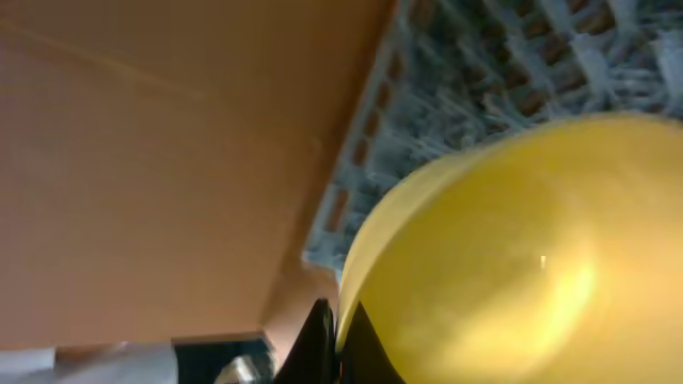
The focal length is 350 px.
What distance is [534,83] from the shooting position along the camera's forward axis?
0.354 meters

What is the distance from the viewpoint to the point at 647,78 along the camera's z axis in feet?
0.940

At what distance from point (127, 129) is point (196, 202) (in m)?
0.145

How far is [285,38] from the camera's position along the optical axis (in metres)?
0.551

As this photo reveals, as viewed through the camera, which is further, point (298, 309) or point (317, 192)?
point (317, 192)

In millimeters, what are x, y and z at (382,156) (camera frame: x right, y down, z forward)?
(51, -47, 443)

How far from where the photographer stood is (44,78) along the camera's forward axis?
16.09 inches

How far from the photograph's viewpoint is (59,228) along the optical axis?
461 millimetres

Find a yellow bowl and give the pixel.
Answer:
(512, 266)

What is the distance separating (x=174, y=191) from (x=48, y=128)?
16.9 cm

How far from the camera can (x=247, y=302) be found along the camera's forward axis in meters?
0.664

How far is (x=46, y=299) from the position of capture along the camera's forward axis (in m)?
0.477

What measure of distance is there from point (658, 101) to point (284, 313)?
0.588 meters

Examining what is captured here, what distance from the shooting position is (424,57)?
42.6cm

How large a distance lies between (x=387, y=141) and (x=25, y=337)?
0.564 meters

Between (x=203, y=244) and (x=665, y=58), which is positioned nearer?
(x=665, y=58)

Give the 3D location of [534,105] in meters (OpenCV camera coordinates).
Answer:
(0.197, -0.090, 0.353)

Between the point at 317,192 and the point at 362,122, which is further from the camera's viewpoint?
the point at 317,192

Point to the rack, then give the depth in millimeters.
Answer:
[502, 64], 377 millimeters
